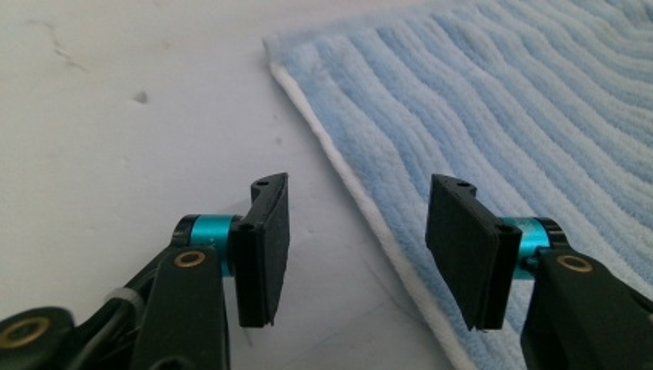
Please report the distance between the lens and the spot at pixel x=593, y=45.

About 8.0in

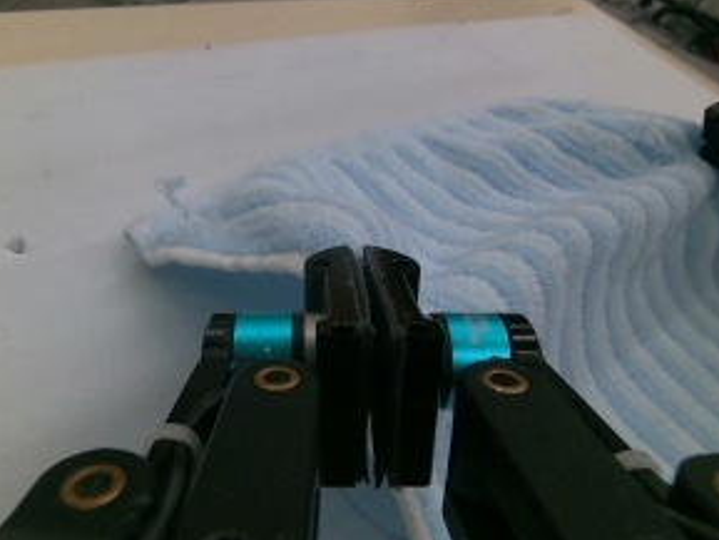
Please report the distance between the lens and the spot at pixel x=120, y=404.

About 5.2in

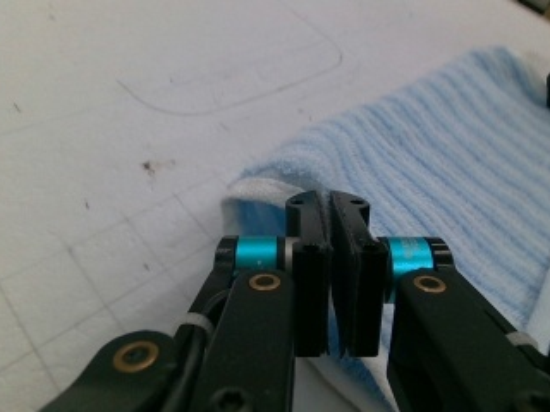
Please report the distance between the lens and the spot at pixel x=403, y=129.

About 7.8in

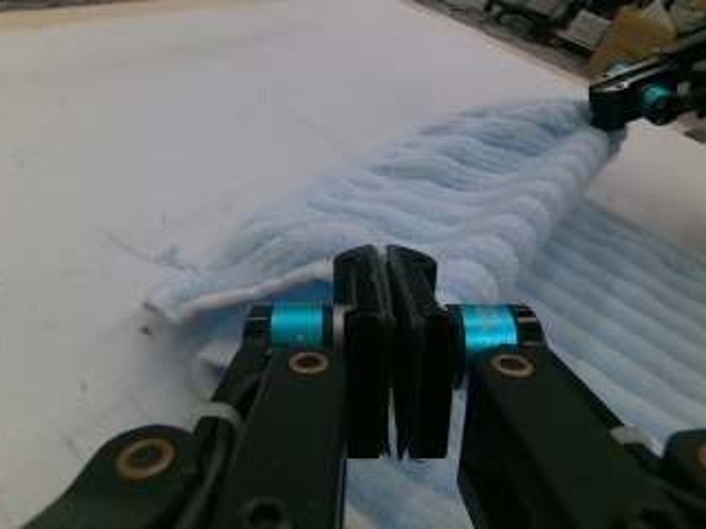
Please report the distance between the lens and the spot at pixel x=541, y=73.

About 20.4in

